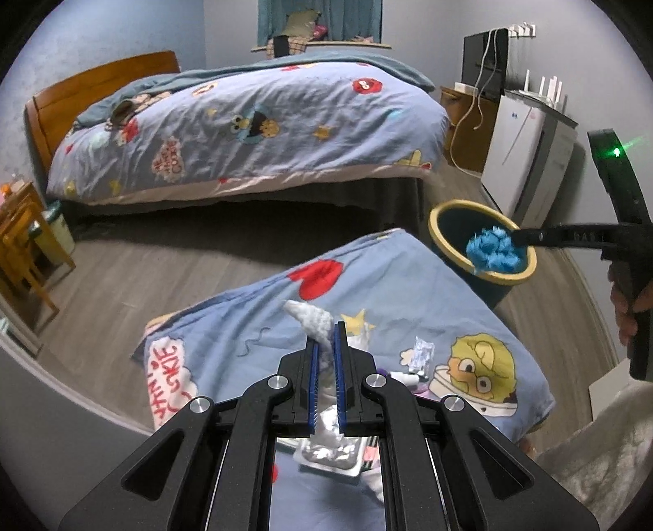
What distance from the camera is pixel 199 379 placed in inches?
10.79

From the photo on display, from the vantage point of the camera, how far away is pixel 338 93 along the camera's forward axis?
0.530 metres

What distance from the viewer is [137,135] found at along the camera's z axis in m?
0.649

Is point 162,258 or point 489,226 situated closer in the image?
point 489,226

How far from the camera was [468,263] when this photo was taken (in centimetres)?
39.1

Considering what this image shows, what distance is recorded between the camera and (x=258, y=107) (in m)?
0.579

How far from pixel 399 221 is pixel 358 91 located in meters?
0.388

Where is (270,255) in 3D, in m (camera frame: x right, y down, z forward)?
(-0.179, -0.032, 0.793)

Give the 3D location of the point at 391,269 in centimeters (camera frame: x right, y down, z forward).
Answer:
(11.0, 0.7, 41.8)

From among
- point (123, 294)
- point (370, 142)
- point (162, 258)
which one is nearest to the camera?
point (370, 142)

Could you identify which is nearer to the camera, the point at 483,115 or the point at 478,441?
the point at 478,441

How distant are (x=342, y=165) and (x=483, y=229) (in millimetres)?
388

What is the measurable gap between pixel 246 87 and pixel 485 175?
119.6 cm

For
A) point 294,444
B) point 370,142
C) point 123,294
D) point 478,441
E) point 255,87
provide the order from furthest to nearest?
point 123,294 > point 255,87 > point 370,142 > point 294,444 > point 478,441

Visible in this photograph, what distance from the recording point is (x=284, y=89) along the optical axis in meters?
0.556

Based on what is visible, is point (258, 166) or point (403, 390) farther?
point (258, 166)

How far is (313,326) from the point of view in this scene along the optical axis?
12.2 cm

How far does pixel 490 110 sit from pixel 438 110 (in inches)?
41.21

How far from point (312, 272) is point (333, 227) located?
1.680 ft

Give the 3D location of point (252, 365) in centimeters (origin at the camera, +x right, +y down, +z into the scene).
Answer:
(-9.6, 13.0, 30.3)

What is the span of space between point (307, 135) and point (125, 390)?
82.4cm

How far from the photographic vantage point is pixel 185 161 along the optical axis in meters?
0.666

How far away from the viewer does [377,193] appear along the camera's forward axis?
670 mm
